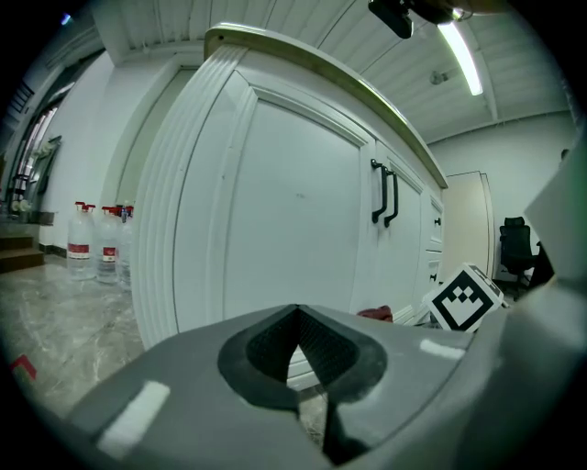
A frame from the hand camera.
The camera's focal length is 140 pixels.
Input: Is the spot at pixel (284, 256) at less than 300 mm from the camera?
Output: yes
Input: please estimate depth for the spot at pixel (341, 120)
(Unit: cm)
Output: 19.2
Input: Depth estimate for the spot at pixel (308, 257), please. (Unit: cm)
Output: 17.0
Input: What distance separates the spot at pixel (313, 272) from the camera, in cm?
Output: 17.2
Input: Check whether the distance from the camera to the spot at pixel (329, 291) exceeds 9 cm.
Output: yes
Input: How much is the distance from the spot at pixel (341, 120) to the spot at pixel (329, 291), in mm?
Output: 280
